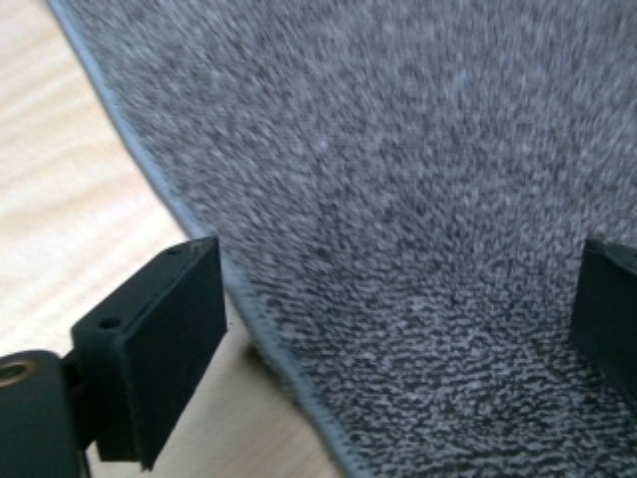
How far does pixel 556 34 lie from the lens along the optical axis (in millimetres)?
145

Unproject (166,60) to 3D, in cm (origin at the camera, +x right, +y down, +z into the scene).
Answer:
(-5.0, -5.9, 14.8)

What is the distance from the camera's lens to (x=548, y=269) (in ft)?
0.324

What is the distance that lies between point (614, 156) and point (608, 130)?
1.1cm

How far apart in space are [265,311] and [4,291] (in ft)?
0.249

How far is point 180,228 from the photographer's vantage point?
0.377 ft

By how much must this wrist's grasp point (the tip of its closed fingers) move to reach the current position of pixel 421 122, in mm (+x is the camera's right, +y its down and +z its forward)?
(9, -42, 12)

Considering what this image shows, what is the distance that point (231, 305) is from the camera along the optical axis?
102 mm

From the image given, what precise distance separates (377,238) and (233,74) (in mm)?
76

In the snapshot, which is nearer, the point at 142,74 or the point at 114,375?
the point at 114,375

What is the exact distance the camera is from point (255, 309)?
10.1 cm

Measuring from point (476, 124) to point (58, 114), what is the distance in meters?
0.135

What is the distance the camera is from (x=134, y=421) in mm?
65

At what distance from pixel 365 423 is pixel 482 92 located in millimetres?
102

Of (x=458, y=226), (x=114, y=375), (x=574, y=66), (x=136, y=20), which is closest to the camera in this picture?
(x=114, y=375)

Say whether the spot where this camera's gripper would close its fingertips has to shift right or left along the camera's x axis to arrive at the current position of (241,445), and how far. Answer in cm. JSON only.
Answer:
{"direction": "left", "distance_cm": 3.8}

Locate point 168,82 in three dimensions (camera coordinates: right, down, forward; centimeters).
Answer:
(-4.8, -5.0, 14.3)

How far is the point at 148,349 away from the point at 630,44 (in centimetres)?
17.4

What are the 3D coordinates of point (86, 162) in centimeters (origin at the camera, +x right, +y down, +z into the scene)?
(-7.2, -2.4, 14.1)

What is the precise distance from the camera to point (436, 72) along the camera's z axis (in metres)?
0.136

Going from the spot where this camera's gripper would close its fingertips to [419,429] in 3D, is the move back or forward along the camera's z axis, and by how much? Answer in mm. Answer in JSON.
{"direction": "back", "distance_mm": 25}

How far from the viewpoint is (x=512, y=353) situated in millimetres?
92

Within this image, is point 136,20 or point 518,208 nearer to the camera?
point 518,208

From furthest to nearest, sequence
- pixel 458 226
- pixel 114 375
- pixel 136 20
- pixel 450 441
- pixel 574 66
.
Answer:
pixel 136 20 → pixel 574 66 → pixel 458 226 → pixel 450 441 → pixel 114 375

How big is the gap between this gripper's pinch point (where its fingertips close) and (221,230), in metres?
0.046

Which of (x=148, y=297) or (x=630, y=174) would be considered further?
(x=630, y=174)

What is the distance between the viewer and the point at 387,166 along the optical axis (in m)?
0.117
